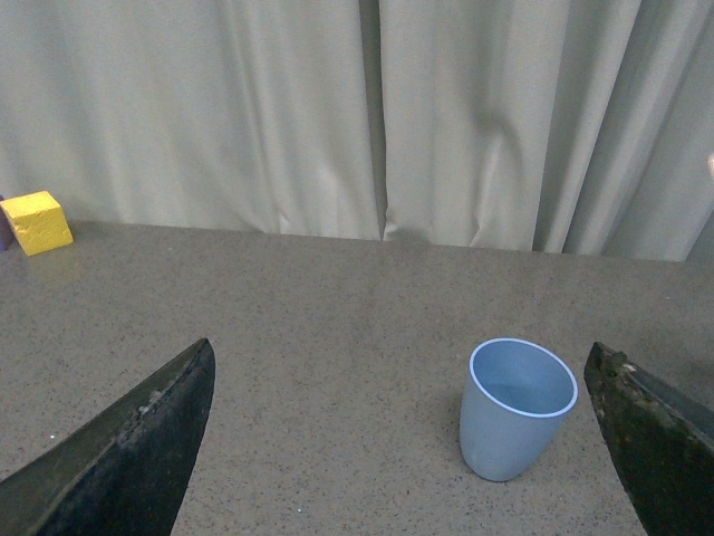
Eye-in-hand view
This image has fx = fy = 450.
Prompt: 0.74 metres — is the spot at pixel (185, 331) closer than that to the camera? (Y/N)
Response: Y

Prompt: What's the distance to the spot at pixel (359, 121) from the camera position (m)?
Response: Close to 0.590 metres.

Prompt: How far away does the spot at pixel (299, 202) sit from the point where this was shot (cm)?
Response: 66.9 centimetres.

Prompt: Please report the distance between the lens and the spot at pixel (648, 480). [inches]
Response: Roughly 3.1 inches.

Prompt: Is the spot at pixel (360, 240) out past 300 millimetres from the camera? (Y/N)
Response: Y

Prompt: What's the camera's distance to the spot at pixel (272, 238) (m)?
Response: Roughly 0.699 metres from the viewpoint.

